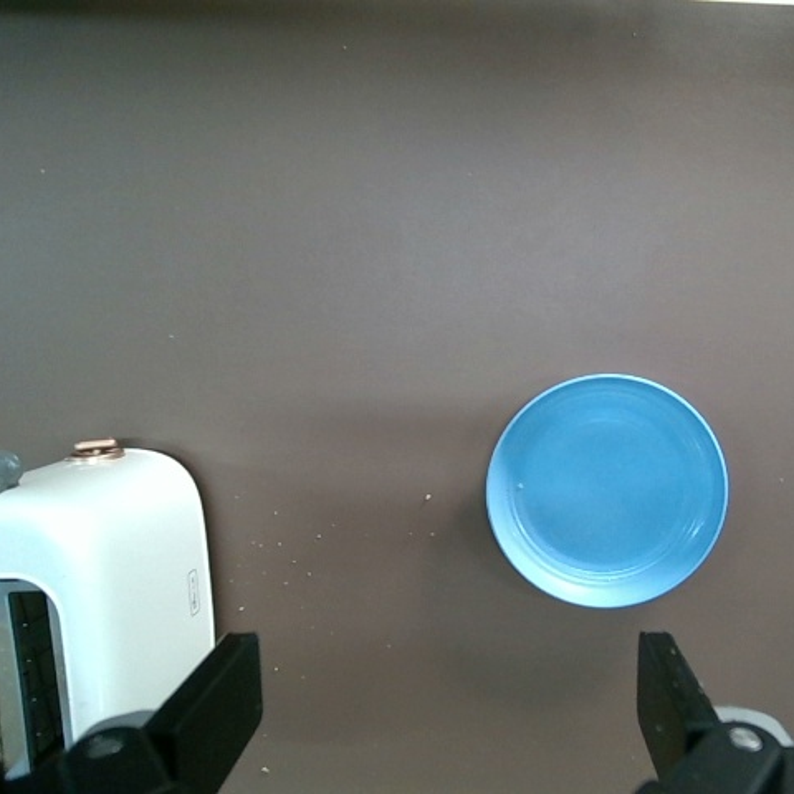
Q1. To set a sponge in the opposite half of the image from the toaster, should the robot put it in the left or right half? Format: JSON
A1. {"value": "right"}

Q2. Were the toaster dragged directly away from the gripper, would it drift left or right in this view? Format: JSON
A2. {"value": "left"}

